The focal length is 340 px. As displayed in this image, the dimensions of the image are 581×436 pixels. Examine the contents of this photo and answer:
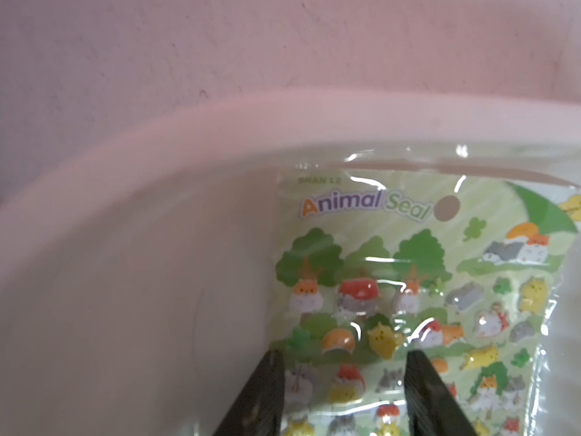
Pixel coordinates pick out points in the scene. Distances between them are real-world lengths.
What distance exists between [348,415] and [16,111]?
118 mm

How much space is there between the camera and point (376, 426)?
11.2cm

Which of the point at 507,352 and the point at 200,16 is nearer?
the point at 200,16

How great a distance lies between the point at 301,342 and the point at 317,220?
35 millimetres

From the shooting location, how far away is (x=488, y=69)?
0.324 ft

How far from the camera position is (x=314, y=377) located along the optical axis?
4.20 inches

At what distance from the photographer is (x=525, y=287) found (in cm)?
10.8

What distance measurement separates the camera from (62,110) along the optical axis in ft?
0.29

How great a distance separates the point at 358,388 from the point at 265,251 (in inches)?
2.00

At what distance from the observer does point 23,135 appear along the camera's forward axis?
88mm

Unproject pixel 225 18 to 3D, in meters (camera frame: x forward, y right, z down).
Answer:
(0.088, -0.017, -0.049)

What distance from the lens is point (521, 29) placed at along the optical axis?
98 mm

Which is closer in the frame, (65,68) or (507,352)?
(65,68)

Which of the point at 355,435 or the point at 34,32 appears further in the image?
the point at 355,435

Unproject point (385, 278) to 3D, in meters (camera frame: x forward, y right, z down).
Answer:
(0.101, 0.030, 0.017)

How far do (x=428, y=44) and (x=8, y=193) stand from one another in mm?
117

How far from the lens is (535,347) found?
0.382ft

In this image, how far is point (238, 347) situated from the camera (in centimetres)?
10.6

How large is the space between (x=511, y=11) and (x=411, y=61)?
0.04 m

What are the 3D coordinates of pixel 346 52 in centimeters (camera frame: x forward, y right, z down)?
(9.3, 1.7, -4.5)

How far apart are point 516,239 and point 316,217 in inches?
2.62
